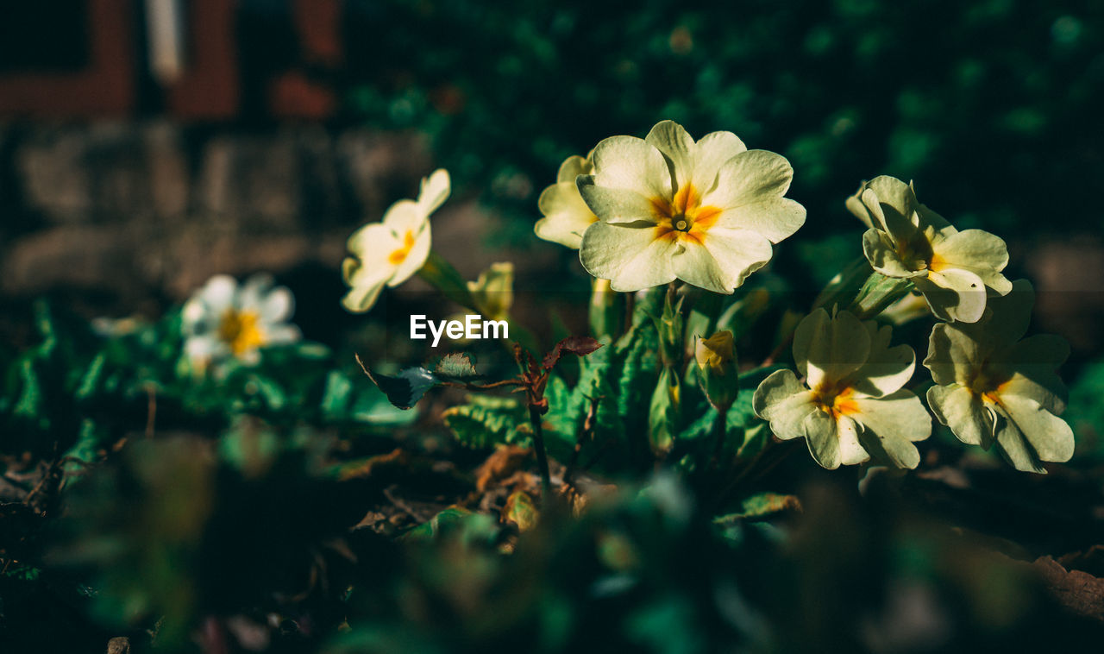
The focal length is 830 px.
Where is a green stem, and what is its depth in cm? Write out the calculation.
Pixel: (540, 452)
Endpoints: (532, 405), (548, 499)
Apparent size = √((548 − 532)² + (499 − 405)²) = 95 px
Real size ≈ 1.6 cm
Distance from the camera = focal length × real size ÷ apparent size = 830 × 1.6 ÷ 95 = 14.0 cm
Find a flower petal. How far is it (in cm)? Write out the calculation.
Pixel: (721, 259)
Endpoints: (674, 270), (769, 248)
Apparent size = √((769 − 674)² + (270 − 248)²) = 98 px
Real size ≈ 1.5 cm
Distance from the camera = focal length × real size ÷ apparent size = 830 × 1.5 ÷ 98 = 12.7 cm
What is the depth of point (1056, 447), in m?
0.131
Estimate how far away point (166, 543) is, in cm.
9.9
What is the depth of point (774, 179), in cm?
12.8
